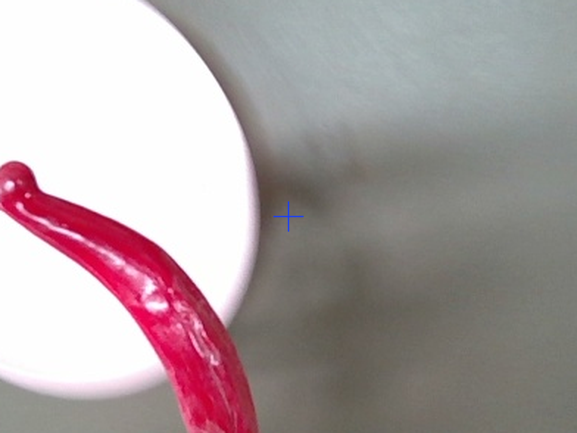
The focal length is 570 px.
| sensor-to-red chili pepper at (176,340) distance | 13.7 cm |
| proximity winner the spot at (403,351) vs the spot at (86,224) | the spot at (86,224) |
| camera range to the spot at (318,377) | 29.1 cm |
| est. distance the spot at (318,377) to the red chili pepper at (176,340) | 16.8 cm |
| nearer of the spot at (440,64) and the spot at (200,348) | the spot at (200,348) |
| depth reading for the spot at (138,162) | 27.2 cm |
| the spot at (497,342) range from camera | 27.8 cm |
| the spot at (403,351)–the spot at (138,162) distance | 15.9 cm |
